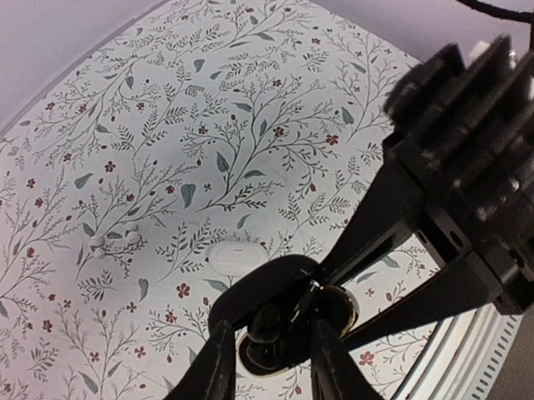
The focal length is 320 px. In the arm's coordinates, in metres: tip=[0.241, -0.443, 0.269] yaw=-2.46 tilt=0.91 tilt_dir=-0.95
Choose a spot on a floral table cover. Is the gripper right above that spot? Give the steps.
Floral table cover: pixel (226, 120)
Going straight down, the gripper lands at: (271, 332)
Offset right in the image: about -0.049 m
Offset up in the image: about 0.269 m
Image right, in the arm's axes = (cos(yaw), sin(yaw)) = (cos(-2.46), sin(-2.46)) = (-0.777, -0.630)
Image up, in the arm's axes = (-sin(yaw), cos(yaw)) = (0.630, -0.777)
Move = offset right * image right + offset up * image up = -0.049 * (-0.777, -0.630) + 0.269 * (0.630, -0.777) = (0.208, -0.178) m
Goal = tip + move = (0.241, -0.443) + (0.208, -0.178) = (0.449, -0.621) m
Distance to move = sqrt(0.208^2 + (-0.178)^2) = 0.274 m
Lined up (within 0.02 m)? 0.274 >= 0.02, so no
